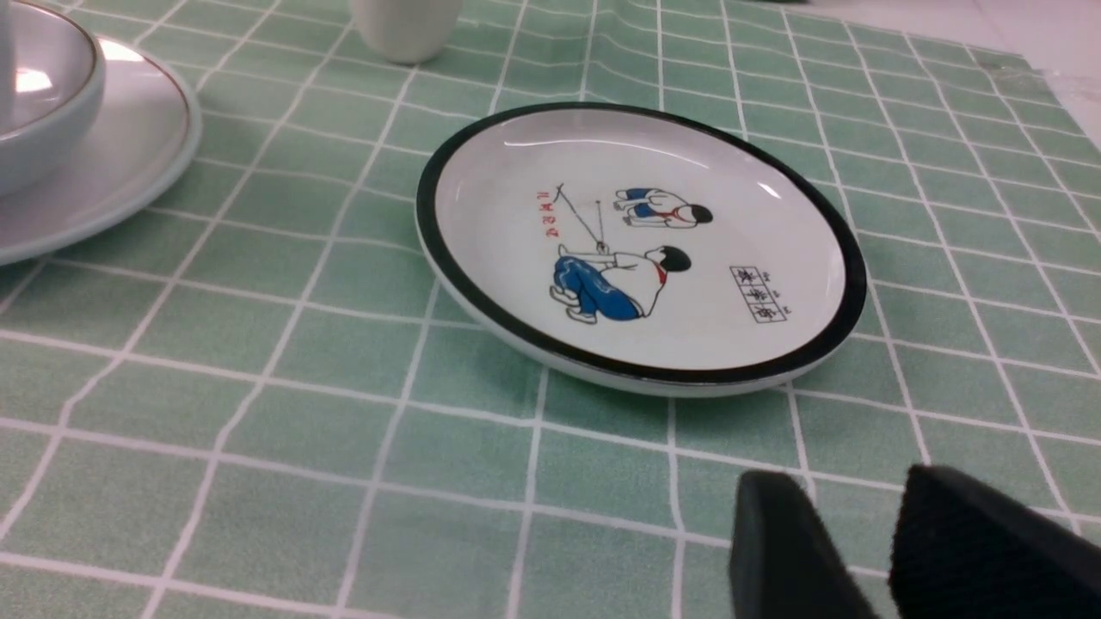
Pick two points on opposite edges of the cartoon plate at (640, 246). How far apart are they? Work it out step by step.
Physical size: about 18.8 cm
Opposite edges: (417, 198), (863, 304)
Size in the image = sqrt((863 - 417)^2 + (304 - 198)^2) = 458 px
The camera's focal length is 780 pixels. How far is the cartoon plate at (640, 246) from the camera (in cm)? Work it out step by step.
Distance from the camera = focal length * physical size / size in the image = 780 * 18.8 / 458 = 32.0 cm
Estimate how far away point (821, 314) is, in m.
0.320
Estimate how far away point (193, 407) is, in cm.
25.4
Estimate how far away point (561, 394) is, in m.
0.283
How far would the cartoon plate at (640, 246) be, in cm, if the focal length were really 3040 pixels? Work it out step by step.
Distance from the camera = focal length * physical size / size in the image = 3040 * 18.8 / 458 = 124.8 cm
